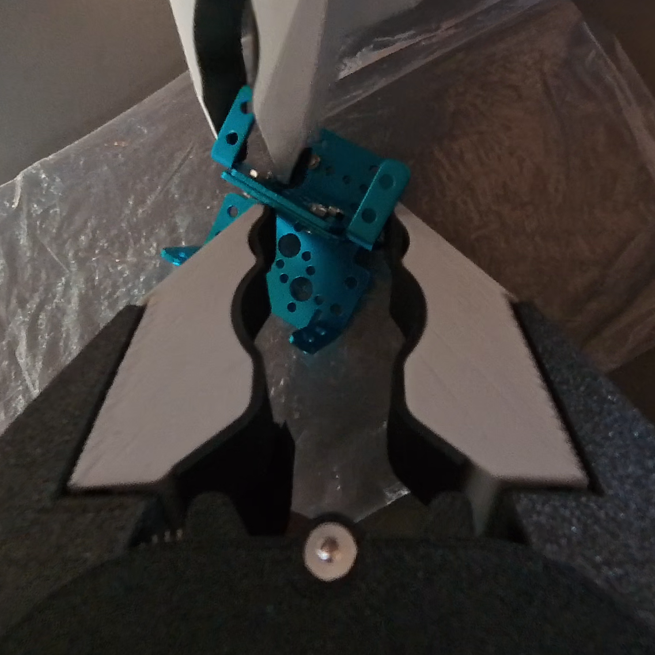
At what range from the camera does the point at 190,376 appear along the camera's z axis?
3.16 inches

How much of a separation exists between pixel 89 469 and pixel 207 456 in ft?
0.052

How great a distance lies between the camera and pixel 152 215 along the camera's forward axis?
174 millimetres

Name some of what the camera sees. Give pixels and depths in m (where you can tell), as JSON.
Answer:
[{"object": "blue anodised metal bracket assembly", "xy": [305, 278], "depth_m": 0.155}, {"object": "clear plastic bag", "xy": [532, 164]}]

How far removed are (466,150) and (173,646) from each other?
0.150 m

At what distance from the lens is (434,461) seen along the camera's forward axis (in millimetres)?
74

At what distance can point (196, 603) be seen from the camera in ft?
0.175

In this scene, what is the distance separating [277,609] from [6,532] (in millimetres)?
36

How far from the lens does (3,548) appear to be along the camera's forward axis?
0.061 metres

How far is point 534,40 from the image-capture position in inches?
5.91

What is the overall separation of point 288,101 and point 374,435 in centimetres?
10.0

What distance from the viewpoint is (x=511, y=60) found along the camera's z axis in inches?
5.95

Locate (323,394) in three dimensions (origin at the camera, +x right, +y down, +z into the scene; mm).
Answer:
(-1, 19, 154)

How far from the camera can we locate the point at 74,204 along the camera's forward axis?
182mm

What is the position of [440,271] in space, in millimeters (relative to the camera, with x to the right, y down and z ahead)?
(25, -13, 102)
